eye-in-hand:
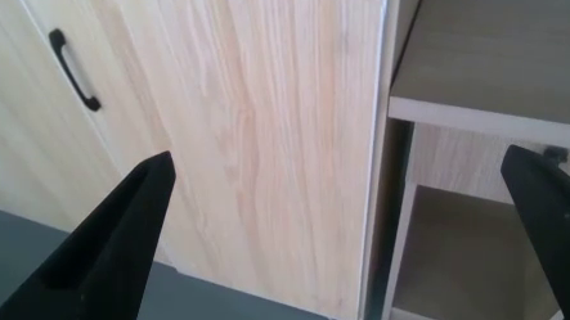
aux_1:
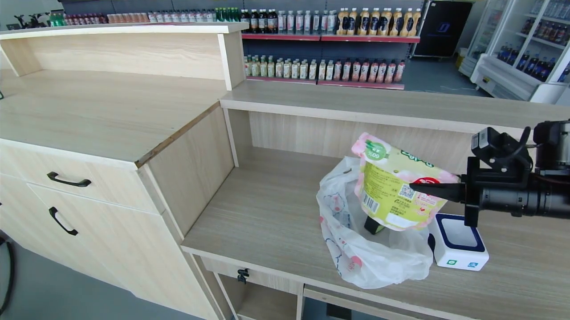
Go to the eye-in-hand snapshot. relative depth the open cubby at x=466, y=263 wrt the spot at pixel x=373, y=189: 0.333m.
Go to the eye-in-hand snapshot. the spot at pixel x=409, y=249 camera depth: 0.931m.
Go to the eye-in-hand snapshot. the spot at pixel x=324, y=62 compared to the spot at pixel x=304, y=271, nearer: The spot at pixel x=324, y=62.
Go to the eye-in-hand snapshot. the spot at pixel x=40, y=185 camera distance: 1.092m.
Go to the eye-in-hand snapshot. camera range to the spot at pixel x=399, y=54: 0.479m.
